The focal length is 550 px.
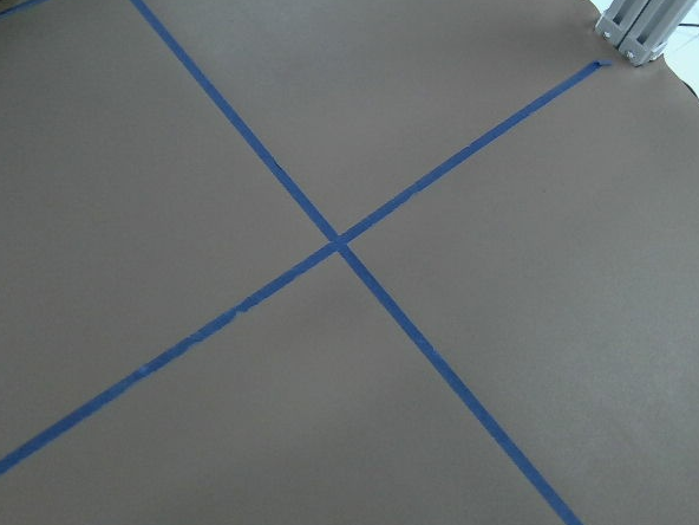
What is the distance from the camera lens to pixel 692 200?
511 mm

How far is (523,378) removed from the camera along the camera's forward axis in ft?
1.42

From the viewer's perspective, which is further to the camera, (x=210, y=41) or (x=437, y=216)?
(x=210, y=41)

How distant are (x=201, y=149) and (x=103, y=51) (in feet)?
0.50

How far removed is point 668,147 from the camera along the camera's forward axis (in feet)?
1.75

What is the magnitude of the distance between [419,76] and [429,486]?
1.253 ft

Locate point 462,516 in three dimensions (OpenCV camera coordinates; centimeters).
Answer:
(8.1, 18.2, 39.0)

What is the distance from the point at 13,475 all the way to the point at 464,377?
336 millimetres

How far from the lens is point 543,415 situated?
1.386 feet

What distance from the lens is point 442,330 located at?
0.44 metres

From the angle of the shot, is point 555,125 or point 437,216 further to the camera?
point 555,125

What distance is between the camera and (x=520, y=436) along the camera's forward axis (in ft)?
1.36

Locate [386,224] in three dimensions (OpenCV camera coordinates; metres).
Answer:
(0.033, -0.034, 0.480)

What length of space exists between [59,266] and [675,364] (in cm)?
51.0

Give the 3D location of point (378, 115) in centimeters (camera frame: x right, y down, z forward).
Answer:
(2.8, -14.2, 52.7)

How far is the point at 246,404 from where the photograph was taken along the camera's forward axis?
1.347 feet

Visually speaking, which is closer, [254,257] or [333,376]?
[333,376]

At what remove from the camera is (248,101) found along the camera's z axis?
20.59 inches

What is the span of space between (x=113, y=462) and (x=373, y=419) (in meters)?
0.19

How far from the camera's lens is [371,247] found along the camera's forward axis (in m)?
0.47

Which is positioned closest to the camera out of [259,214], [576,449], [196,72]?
[576,449]

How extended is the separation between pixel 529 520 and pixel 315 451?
6.36 inches

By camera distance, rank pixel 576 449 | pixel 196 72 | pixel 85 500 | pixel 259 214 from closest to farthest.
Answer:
pixel 85 500 → pixel 576 449 → pixel 259 214 → pixel 196 72
